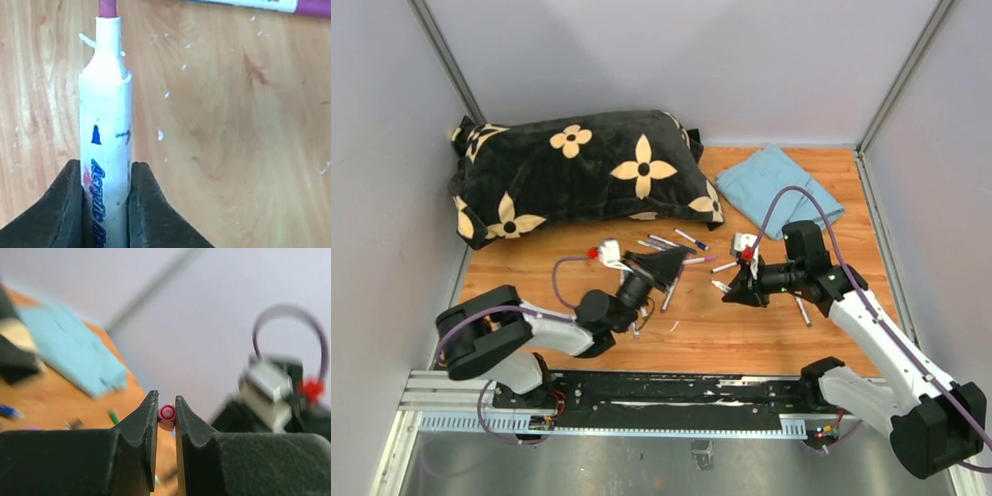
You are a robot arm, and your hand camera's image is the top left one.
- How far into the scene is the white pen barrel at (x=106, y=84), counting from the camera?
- 0.109 m
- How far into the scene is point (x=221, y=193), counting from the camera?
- 0.297 m
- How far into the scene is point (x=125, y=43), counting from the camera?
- 0.317 m
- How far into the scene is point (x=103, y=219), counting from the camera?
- 0.117 m
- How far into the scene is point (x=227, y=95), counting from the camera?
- 0.308 m
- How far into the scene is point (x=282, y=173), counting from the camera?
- 0.297 m
